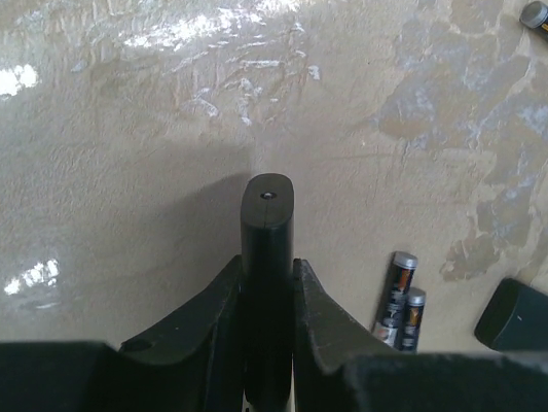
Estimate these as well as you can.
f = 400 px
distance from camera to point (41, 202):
12 centimetres
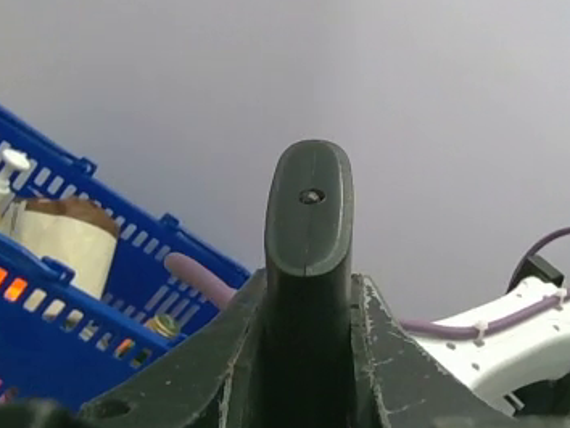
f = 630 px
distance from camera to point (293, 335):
10 centimetres
